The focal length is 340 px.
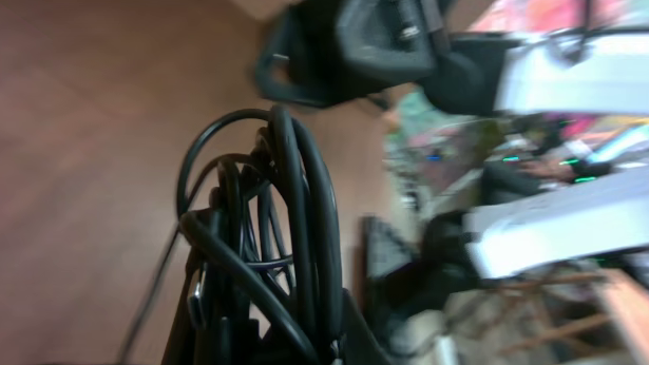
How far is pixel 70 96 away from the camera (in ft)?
1.163

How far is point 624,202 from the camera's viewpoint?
282 mm

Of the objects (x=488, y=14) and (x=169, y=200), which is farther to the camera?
(x=488, y=14)

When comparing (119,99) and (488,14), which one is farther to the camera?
(488,14)

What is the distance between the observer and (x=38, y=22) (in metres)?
0.385

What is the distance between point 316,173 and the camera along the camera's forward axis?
0.086 meters

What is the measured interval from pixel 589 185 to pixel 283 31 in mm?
303

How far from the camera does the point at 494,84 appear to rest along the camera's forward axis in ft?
0.844

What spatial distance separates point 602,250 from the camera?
29.7 cm

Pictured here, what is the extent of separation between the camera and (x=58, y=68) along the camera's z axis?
365 millimetres

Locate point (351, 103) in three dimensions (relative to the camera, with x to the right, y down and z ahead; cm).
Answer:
(6.3, -18.3, 79.8)

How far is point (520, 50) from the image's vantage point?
24.6 cm

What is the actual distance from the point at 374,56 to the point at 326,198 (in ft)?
0.337

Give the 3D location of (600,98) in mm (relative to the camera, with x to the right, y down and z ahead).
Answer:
(201, -61, 247)

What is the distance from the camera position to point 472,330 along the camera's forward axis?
6.401ft

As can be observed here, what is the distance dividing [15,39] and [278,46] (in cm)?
34.9

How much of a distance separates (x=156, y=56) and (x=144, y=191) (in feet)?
0.763

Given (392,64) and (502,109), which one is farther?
(502,109)

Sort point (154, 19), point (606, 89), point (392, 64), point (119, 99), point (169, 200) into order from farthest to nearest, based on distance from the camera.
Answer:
point (154, 19)
point (119, 99)
point (169, 200)
point (606, 89)
point (392, 64)

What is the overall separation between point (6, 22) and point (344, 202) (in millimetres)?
460

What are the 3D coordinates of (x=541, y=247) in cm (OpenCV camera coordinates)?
(20.2, 6.0, 31.5)

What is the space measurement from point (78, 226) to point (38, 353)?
100mm

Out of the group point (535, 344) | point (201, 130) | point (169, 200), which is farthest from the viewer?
point (535, 344)
